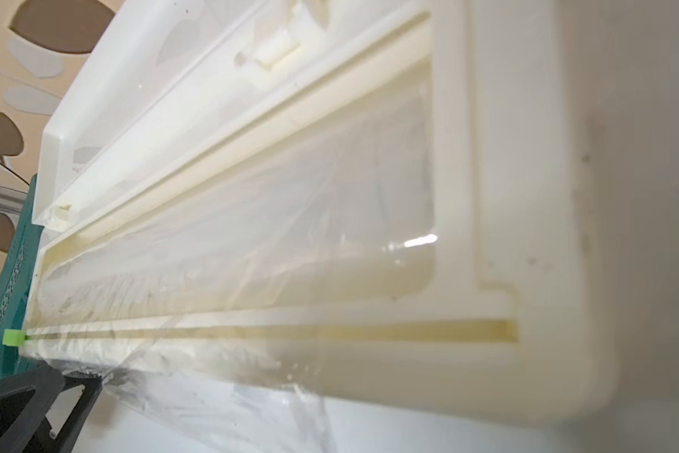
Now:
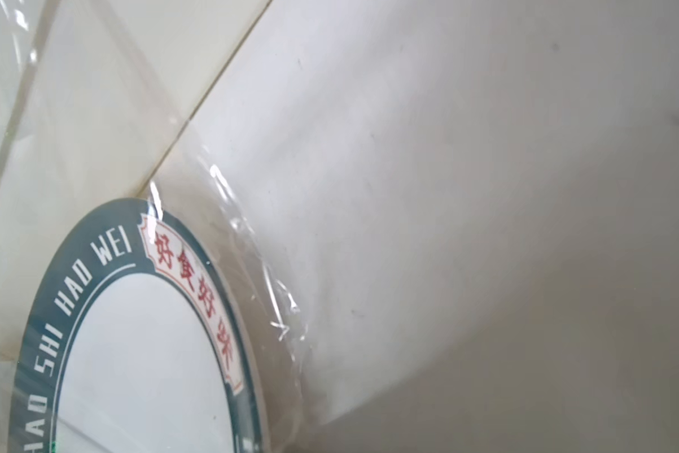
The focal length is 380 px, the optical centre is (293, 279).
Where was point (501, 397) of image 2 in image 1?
out of view
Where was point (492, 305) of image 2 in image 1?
out of view
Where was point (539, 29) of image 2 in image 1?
out of view
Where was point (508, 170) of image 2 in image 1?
out of view
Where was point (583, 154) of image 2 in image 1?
out of view
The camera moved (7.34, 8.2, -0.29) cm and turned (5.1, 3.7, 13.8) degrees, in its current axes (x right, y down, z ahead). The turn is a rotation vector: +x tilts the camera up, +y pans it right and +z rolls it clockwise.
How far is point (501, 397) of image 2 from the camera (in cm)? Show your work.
Same point in image 1: out of view, so can't triangulate
Depth ~ 7.1 cm
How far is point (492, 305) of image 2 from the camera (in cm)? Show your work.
Same point in image 1: out of view, so can't triangulate
Depth ~ 7.3 cm
